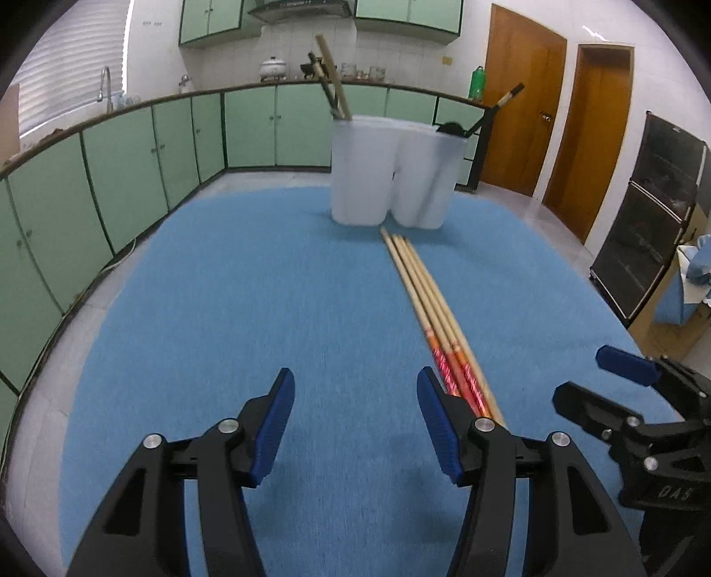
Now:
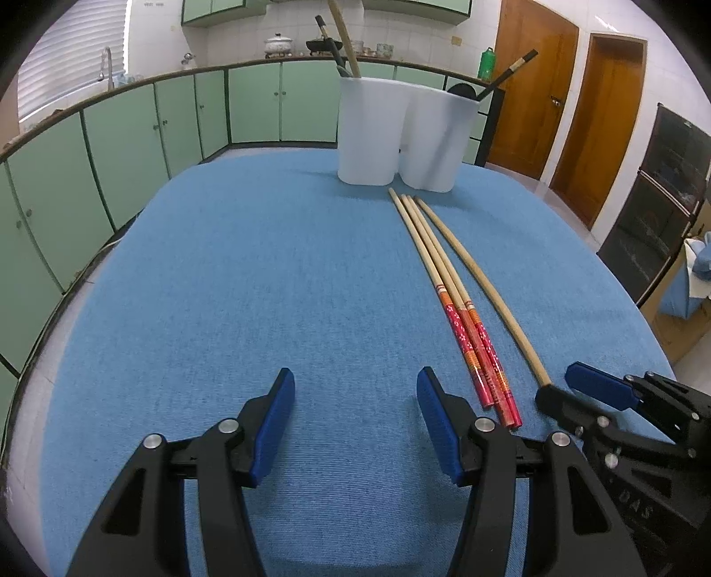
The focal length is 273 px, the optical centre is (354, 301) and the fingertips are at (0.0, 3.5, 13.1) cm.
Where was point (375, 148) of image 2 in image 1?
[366, 189]
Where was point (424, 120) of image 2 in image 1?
[414, 161]
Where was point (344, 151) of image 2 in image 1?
[337, 192]
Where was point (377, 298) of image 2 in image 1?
[368, 345]
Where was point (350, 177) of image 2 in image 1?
[343, 217]
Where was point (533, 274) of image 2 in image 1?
[519, 309]
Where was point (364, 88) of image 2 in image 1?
[355, 131]
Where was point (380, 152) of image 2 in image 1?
[371, 193]
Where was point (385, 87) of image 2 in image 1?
[375, 129]
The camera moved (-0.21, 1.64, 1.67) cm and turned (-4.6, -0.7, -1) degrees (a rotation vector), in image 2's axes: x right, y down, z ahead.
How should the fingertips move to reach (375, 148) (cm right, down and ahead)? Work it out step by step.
Match in image 1: (366, 189)
Lens distortion: too large to triangulate
Estimated depth ≈ 24.8 cm
Right of the camera ≈ 2.1 cm
Down from the camera ≈ -15.8 cm
Offset = (right, down, depth) - fingertips = (2.1, -15.8, 24.8) - (0.0, 3.5, 13.1) = (2.1, -19.3, 11.7) cm
Would closing now pinch that exact spot? no
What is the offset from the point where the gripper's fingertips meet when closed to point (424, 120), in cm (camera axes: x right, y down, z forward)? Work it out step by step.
Match in image 1: (414, 161)
Lens distortion: too large to triangulate
Estimated depth ≈ 22.7 cm
Right of the camera ≈ 7.1 cm
Down from the camera ≈ -18.5 cm
Offset = (right, down, depth) - fingertips = (7.1, -18.5, 22.7) - (0.0, 3.5, 13.1) = (7.1, -22.0, 9.6) cm
Would closing now pinch that exact spot? no
